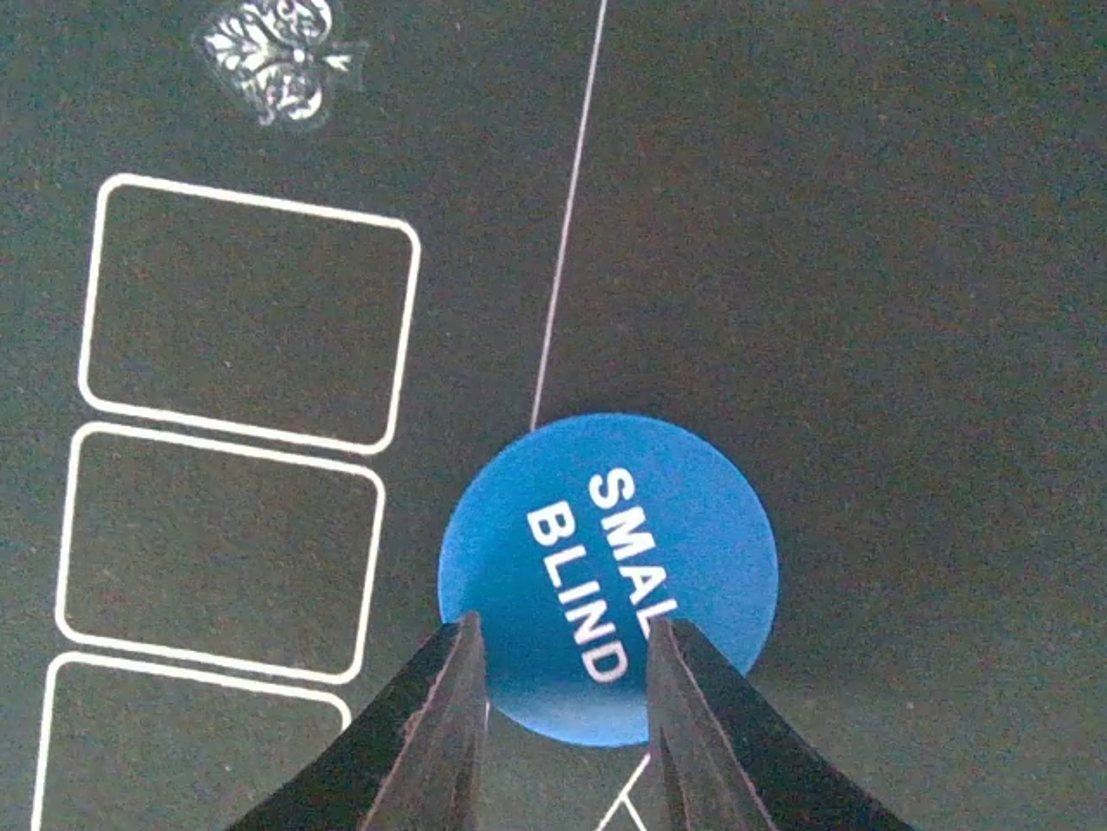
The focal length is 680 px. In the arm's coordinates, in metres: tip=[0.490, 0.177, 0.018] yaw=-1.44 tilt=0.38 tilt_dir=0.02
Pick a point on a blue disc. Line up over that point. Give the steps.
Blue disc: at (606, 527)
Going straight down, the gripper lands at: (566, 653)
Gap right in the image ~ 0.005 m
Gap up in the image ~ 0.018 m
Image right, in the arm's axes = (cos(yaw), sin(yaw)) = (cos(-1.44), sin(-1.44)) = (0.130, -0.991)
Image up, in the arm's axes = (-sin(yaw), cos(yaw)) = (0.991, 0.130)
Move = gap right * image right + gap up * image up = 0.005 * (0.130, -0.991) + 0.018 * (0.991, 0.130) = (0.018, -0.003) m
New position = tip + move = (0.490, 0.177) + (0.018, -0.003) = (0.508, 0.174) m
Length of the move = sqrt(0.018**2 + (-0.003)**2) = 0.018 m
Lined up before moving (within 0.02 m)? 0.018 < 0.02, so yes
